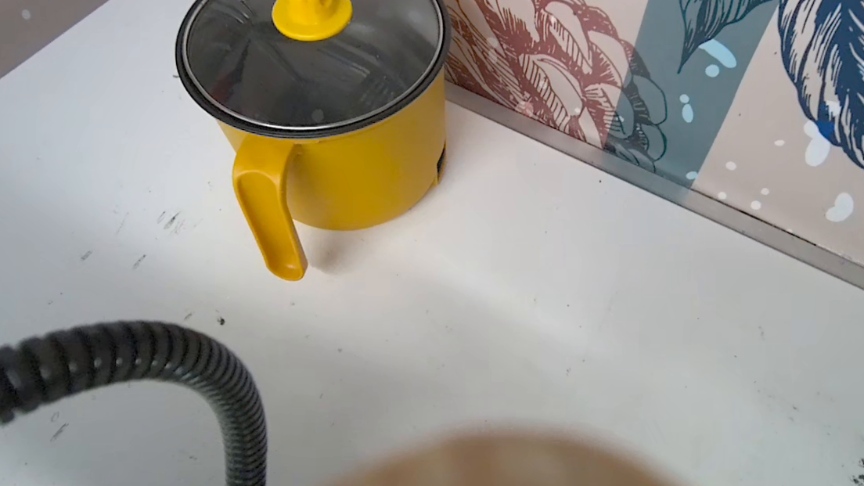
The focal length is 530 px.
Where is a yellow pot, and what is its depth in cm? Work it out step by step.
Position in the image: (315, 81)
Endpoints: (230, 141), (448, 39)
Size in the image = sqrt((448 - 230)^2 + (141 - 39)^2) = 241 px
Real size: about 14.8 cm
Depth = focal length * real size / size in the image = 530 * 14.8 / 241 = 32.5 cm
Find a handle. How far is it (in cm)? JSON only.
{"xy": [262, 160], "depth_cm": 30.5}
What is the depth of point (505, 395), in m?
0.37
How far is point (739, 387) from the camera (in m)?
0.38
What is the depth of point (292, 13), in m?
0.33
